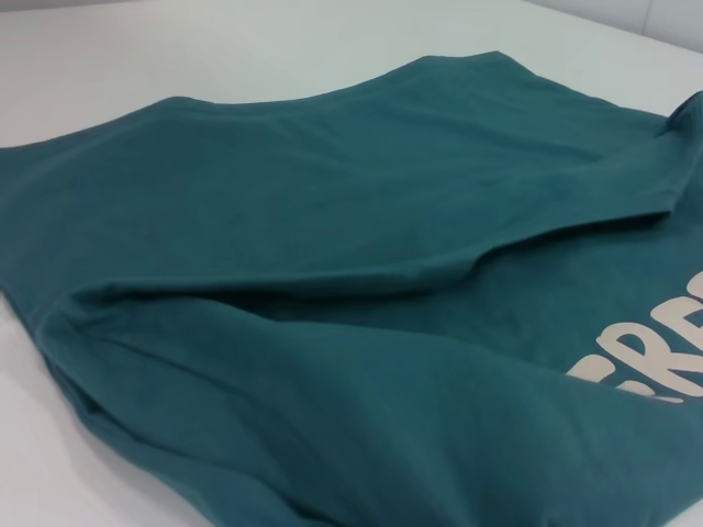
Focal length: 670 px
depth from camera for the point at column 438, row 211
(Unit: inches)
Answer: It's roughly 16 in from the lens.
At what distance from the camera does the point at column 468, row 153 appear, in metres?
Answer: It's 0.47 m away.
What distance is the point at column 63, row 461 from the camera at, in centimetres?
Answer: It's about 23 cm away.
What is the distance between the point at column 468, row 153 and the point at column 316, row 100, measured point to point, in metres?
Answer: That's roughly 0.14 m.
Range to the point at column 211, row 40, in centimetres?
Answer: The camera is 69 cm from the point at column 211, row 40.
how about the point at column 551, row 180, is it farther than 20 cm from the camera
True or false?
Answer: True.
